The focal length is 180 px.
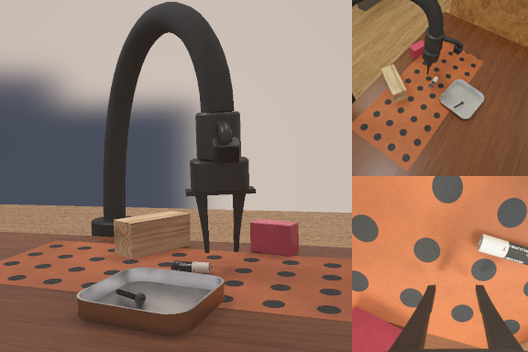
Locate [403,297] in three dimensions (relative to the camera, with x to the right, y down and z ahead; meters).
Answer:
(-0.036, 0.033, 0.183)

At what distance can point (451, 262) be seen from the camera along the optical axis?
161 mm

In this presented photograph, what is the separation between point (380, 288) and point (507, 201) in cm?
13.9

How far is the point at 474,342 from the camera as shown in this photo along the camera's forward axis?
0.659 ft

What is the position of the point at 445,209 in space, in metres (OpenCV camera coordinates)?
(0.004, -0.043, 0.142)

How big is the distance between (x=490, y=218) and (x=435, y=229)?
0.046m

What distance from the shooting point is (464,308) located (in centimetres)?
18.2

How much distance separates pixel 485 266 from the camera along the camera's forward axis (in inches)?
6.26

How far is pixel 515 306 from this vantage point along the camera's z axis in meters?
0.175

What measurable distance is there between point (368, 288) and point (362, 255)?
0.035m

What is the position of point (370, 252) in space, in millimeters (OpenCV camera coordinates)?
(-61, -10, 164)

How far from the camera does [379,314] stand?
19.5 centimetres

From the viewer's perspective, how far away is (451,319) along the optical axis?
189 mm

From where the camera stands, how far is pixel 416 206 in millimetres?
143

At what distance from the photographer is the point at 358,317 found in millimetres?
183
